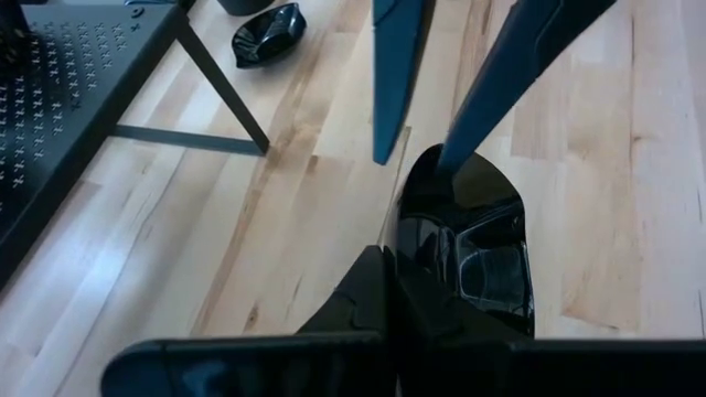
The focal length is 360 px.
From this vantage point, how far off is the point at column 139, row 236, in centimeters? Around 33.7 cm.
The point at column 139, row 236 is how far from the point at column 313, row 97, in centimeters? Approximately 21.8 cm.
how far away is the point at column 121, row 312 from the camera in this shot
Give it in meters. 0.303 m, roughly.
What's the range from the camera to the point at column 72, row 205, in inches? The point at column 72, row 205 sits about 14.7 in away.
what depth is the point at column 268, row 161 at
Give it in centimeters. The camera is 34.6 cm from the point at column 268, row 161.
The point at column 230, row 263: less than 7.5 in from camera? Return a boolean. false
